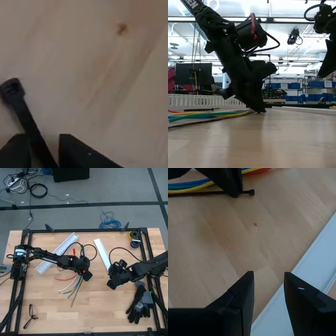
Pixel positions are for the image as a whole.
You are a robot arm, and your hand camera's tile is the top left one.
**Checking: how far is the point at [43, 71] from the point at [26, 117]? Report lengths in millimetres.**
18 mm

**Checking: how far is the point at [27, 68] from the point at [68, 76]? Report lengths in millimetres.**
16 mm

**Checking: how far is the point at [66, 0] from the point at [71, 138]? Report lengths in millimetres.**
52 mm

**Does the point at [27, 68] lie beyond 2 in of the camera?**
Yes

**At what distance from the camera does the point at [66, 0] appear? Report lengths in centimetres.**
11.9 cm

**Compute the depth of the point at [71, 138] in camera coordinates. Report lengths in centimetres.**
10.2 cm

